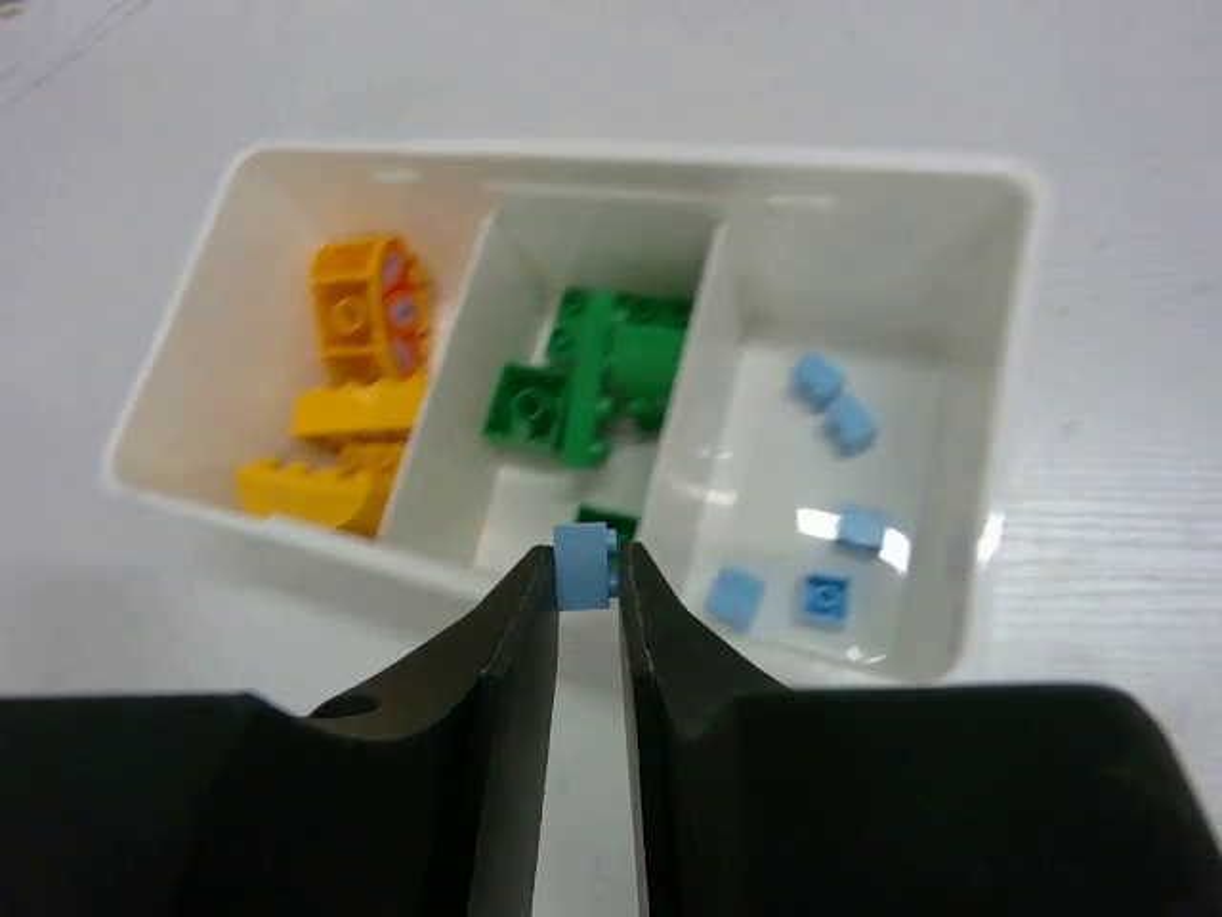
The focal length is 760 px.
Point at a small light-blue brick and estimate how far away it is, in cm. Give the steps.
Location: (850, 421)
Opposite edges: (835, 402), (864, 447)
Apparent span = sqrt((864 - 835)^2 + (447 - 402)^2) = 54 px
Actual span: about 1.9 cm
Depth = focal length * actual span / apparent span = 760 * 1.9 / 54 = 26.7 cm
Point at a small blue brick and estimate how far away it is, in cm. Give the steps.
Location: (736, 597)
Opposite edges: (724, 621), (747, 573)
Apparent span = sqrt((747 - 724)^2 + (621 - 573)^2) = 53 px
Actual span: about 1.9 cm
Depth = focal length * actual span / apparent span = 760 * 1.9 / 53 = 27.2 cm
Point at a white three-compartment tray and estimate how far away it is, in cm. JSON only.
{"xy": [881, 262], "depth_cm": 23.9}
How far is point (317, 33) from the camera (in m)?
0.442
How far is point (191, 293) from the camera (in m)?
0.276
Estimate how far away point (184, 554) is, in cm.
35.5
